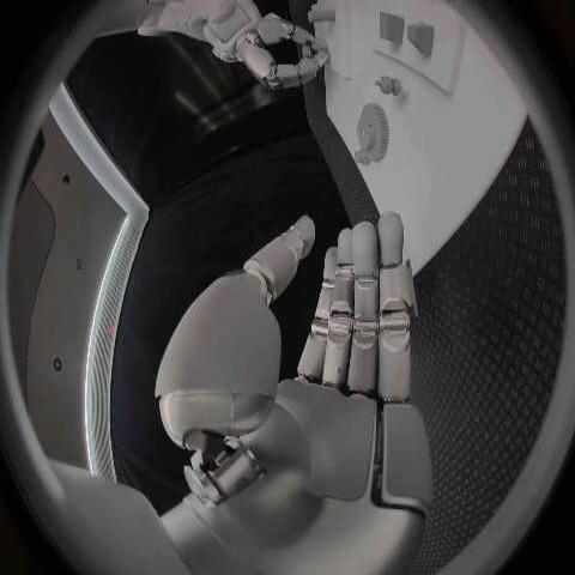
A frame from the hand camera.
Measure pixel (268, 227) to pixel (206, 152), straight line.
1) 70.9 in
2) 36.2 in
2)
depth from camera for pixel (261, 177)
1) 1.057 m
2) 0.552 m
1)
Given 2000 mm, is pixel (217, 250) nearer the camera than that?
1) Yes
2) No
1)
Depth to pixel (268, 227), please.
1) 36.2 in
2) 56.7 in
1)
